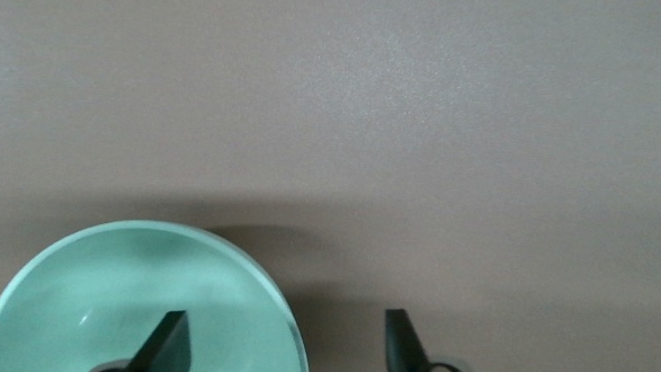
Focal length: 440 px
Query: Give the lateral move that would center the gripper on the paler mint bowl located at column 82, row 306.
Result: Left: 101 millimetres.
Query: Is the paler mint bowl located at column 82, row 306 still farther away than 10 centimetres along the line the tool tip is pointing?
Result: Nope.
